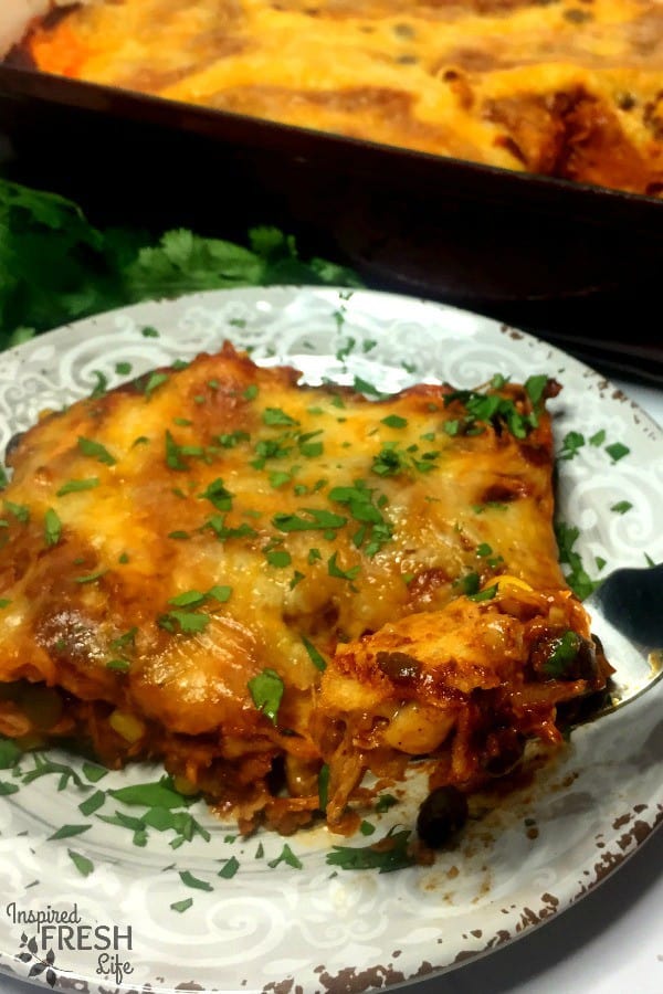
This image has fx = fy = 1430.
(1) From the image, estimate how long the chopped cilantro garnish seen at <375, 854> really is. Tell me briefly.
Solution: Somewhere around 2.5 cm.
